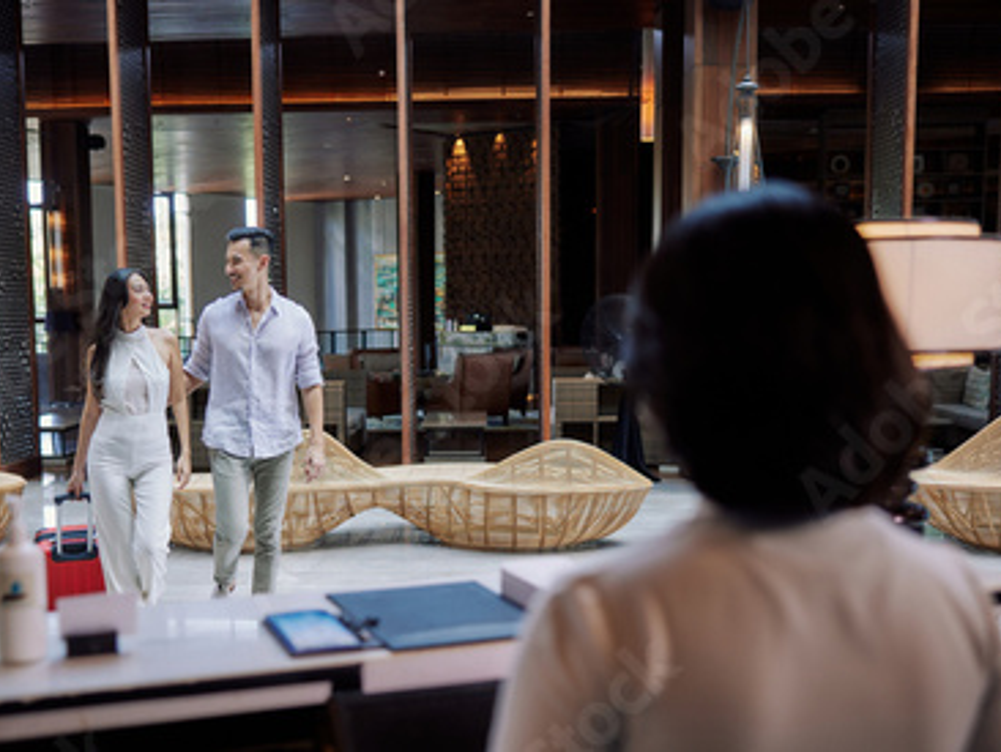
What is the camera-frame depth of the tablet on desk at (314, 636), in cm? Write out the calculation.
Edges: (263, 621), (365, 645)
Actual span across the view: about 17.3 cm
Apparent span = sqrt((365 - 263)^2 + (645 - 621)^2) = 105 px
Focal length: about 950 px
Distance = focal length * actual span / apparent span = 950 * 17.3 / 105 = 156.5 cm
